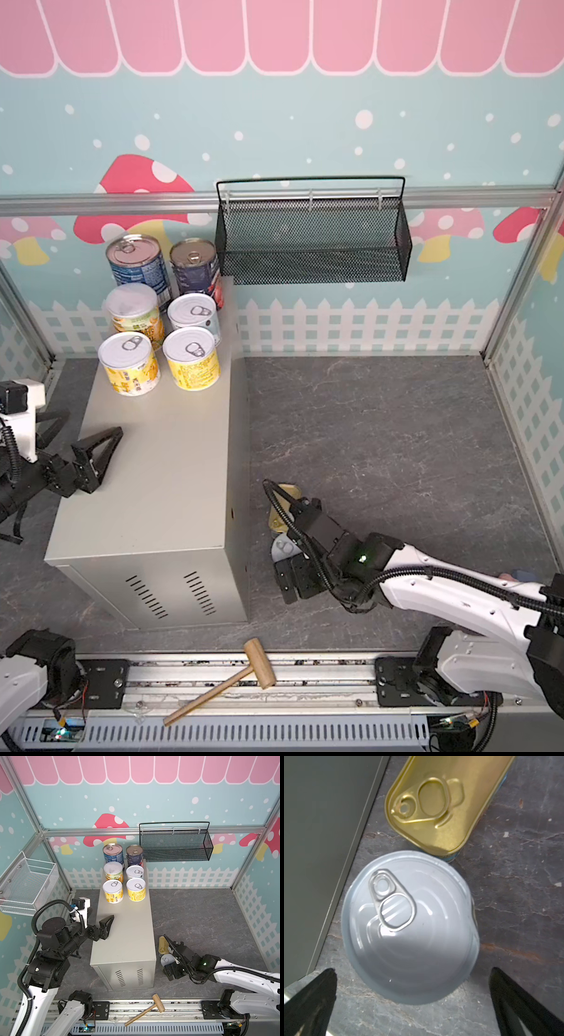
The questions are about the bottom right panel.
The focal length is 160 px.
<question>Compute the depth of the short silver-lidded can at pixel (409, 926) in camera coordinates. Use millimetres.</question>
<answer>84 millimetres</answer>
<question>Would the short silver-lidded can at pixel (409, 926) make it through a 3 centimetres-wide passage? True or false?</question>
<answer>False</answer>
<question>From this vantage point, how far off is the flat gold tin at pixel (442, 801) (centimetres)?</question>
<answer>9.1 centimetres</answer>
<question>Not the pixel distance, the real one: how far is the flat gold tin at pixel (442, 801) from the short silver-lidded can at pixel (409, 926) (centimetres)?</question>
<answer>6.9 centimetres</answer>
